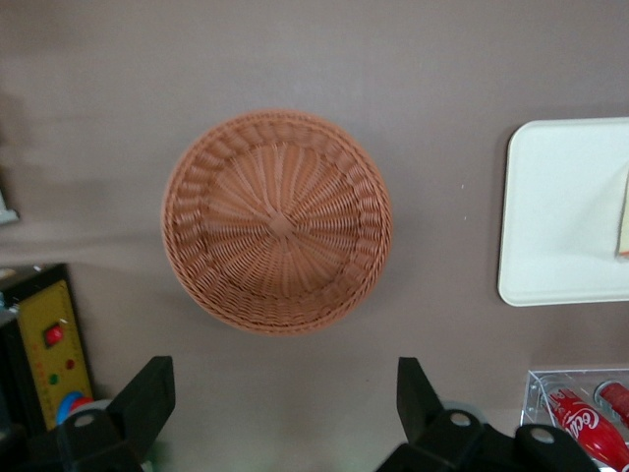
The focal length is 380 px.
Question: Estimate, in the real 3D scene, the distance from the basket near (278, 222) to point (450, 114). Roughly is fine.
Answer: It comes to 11 in.

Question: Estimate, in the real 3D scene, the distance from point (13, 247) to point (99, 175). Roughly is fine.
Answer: It comes to 7 in.

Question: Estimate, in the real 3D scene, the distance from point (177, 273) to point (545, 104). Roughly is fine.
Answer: It comes to 21 in.

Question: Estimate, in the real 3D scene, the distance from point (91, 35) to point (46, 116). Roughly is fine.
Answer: It comes to 5 in.

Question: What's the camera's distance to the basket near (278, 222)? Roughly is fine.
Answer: I'd say 21 in.

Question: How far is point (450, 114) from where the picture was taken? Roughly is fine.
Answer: Roughly 20 in from the viewpoint.

